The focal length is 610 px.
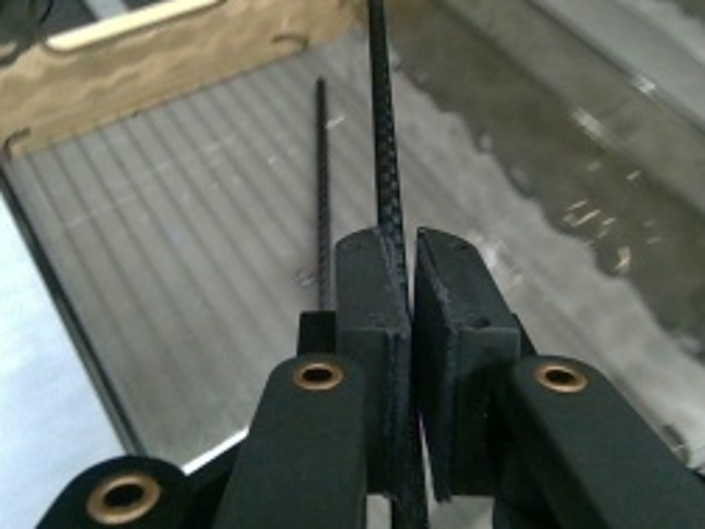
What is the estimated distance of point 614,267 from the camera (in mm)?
209

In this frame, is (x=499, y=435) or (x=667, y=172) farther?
(x=667, y=172)

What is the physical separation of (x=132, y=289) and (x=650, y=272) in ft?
0.58

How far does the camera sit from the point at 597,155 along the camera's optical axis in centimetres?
18.6

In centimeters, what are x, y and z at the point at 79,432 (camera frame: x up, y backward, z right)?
(-5.5, -20.1, -9.0)

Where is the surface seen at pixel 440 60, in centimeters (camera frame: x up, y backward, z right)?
(7.7, -22.5, 3.3)

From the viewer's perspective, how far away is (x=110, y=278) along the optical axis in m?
0.23

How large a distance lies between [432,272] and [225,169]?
183 millimetres

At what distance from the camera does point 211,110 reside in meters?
0.28

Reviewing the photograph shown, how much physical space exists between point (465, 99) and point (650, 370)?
0.398 feet

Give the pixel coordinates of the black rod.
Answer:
[379,116]

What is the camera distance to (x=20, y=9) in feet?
0.74

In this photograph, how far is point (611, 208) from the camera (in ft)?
0.63

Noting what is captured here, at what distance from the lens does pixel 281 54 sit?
0.974ft

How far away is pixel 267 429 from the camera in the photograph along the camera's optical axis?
6.3cm

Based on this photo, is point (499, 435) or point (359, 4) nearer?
point (499, 435)

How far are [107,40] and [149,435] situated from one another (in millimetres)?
168

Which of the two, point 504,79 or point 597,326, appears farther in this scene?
point 597,326
